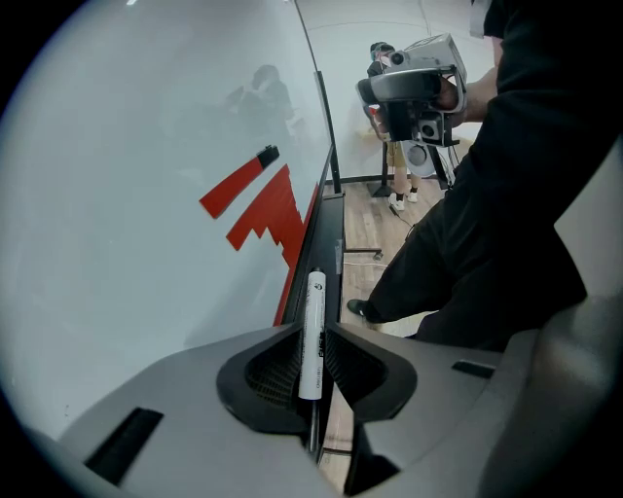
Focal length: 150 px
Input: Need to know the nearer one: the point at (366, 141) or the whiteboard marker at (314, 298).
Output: The whiteboard marker at (314, 298)
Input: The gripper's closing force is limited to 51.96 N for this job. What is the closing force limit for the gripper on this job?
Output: The gripper's closing force is limited to 51.96 N.
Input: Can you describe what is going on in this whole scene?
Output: A gripper is holding a white marker next to a large white board that has red shapes on it. On the right, someone in dark clothing holds a silver and black device, and another person stands in the background. The floor looks like light wood planks.
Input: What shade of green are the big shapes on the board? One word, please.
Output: Red
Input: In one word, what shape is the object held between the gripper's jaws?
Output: Cylindrical
